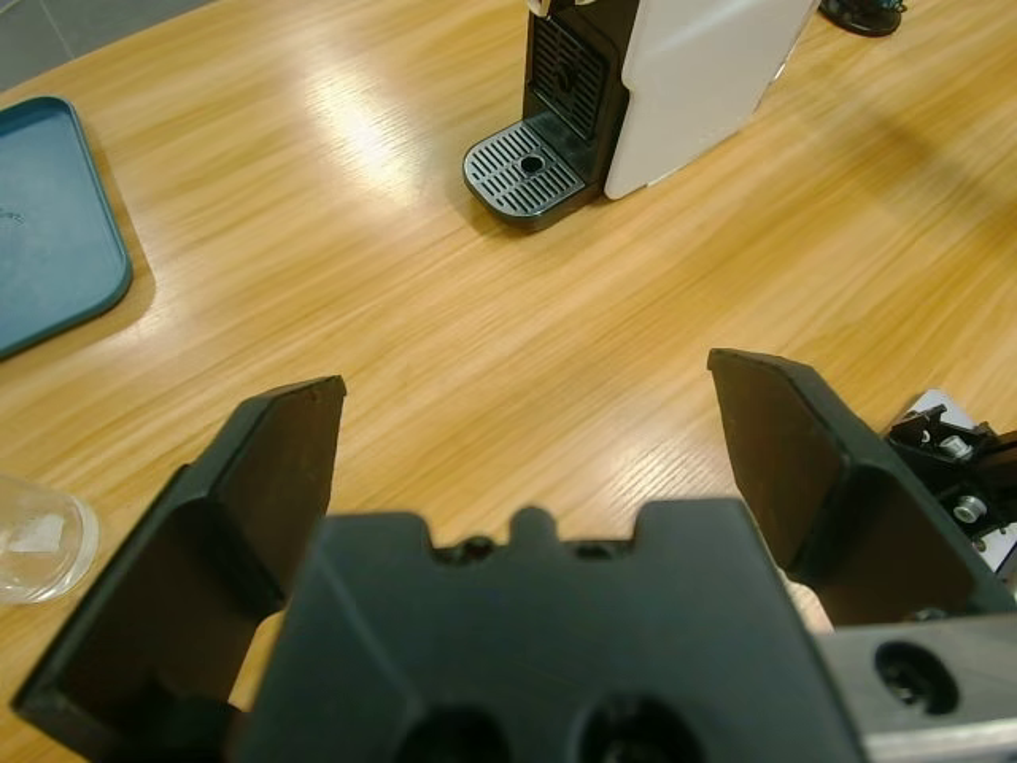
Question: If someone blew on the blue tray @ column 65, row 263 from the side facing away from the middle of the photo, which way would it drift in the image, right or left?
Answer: Right.

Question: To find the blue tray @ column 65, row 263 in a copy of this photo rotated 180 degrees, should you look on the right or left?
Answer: Right.

